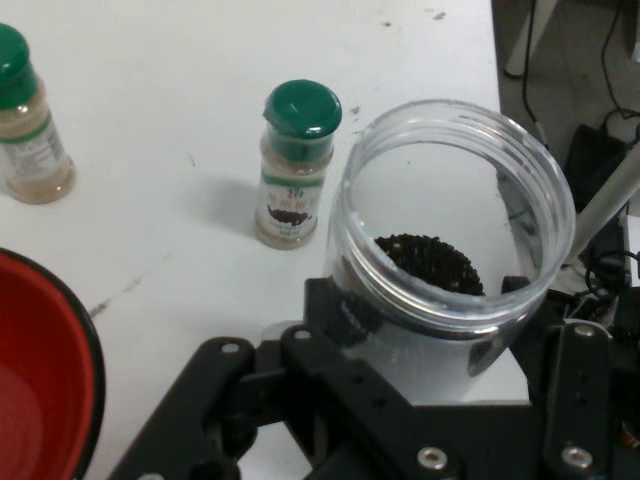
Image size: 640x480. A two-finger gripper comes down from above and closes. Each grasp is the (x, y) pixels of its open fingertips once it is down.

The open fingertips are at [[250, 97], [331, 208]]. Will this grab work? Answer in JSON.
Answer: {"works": true}

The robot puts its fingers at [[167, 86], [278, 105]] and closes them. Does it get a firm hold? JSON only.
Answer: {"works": false, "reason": "finger_hits_object"}

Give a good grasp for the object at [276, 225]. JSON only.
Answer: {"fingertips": [[240, 141], [355, 154]]}

